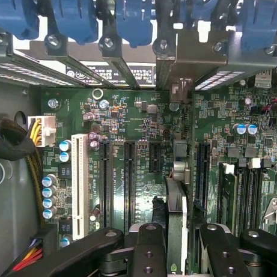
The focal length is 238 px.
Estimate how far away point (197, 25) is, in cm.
8.8
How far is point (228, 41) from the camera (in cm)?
8.8
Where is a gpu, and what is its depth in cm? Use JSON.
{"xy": [177, 226], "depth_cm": 12.7}
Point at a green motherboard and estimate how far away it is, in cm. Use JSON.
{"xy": [154, 115], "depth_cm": 19.9}
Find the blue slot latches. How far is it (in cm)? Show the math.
Pixel: (134, 15)
Edge pixels: (116, 20), (150, 18)
Size in the image = √((150 − 116)² + (20 − 18)²) = 34 px
Physical size ≈ 1.1 cm
Depth = focal length × physical size / size in the image = 238 × 1.1 / 34 = 7.7 cm
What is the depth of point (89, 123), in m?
0.197
